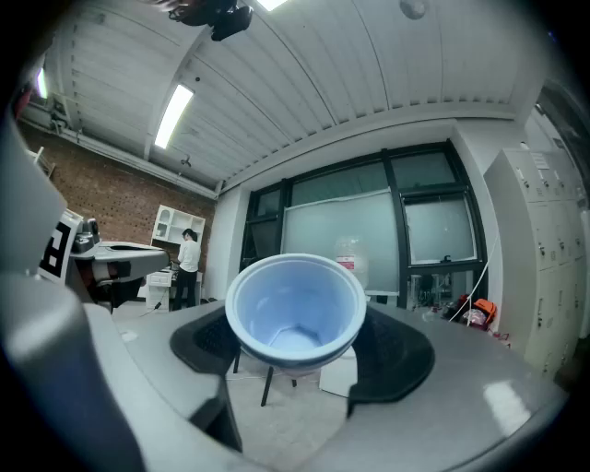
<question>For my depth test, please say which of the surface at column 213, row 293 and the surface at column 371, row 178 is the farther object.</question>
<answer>the surface at column 213, row 293</answer>
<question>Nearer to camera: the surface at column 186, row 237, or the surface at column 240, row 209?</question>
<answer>the surface at column 186, row 237</answer>
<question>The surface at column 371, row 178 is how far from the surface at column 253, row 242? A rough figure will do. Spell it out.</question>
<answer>two hundred twenty-seven centimetres</answer>
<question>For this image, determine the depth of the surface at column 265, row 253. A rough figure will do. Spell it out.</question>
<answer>two hundred thirty-seven centimetres</answer>
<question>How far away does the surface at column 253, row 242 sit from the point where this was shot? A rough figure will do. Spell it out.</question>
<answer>two hundred sixty-two centimetres</answer>
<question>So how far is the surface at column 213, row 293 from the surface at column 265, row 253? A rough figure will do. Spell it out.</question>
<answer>one hundred forty-nine centimetres</answer>
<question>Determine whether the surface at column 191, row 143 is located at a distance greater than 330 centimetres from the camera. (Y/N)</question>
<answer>N</answer>
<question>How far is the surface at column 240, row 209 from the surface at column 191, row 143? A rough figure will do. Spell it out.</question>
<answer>one hundred forty-nine centimetres</answer>
